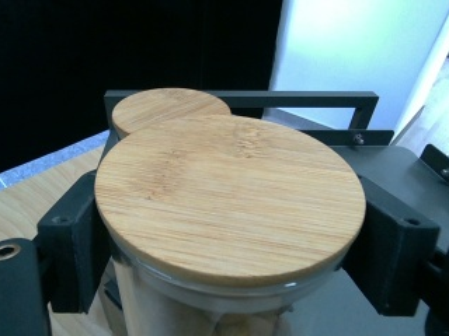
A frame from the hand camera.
How far should the jaws open to grab the round bamboo lid near (232,202)? -> About 2.4 inches
From the camera, how far is the round bamboo lid near (232,202)? -> About 2.7 inches
